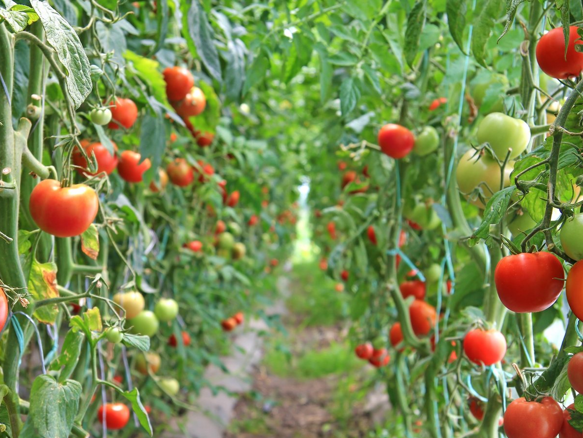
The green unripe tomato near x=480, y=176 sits 0.920 m from the camera.
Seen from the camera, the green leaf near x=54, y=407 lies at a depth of 0.672 m.
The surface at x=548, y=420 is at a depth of 0.750 m.
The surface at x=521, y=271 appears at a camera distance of 0.681 m.
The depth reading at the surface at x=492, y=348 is 1.021 m.
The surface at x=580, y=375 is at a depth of 0.696 m.
